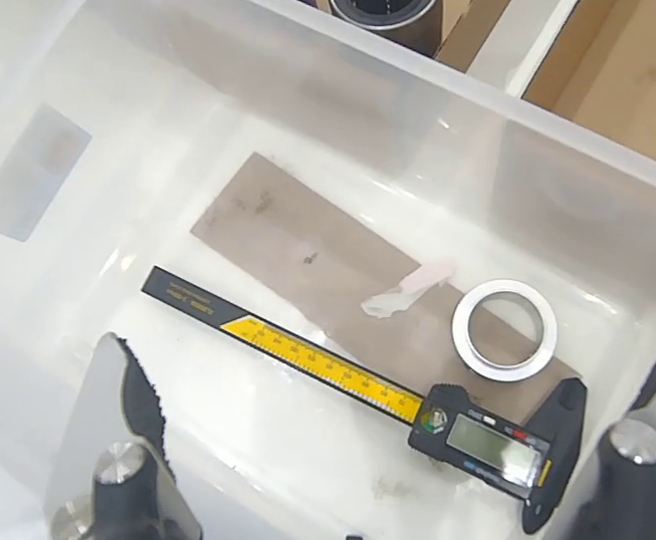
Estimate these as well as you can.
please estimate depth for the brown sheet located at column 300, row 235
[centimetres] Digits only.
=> 26.6
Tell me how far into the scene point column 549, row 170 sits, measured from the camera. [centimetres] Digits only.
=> 17.2
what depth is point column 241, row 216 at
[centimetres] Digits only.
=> 27.6
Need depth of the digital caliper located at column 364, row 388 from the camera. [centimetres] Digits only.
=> 22.8
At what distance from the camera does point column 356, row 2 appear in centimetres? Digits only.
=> 23.1
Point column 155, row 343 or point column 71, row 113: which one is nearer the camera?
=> point column 71, row 113
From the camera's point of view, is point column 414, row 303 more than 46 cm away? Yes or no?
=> No.
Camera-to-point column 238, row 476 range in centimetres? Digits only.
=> 23.7
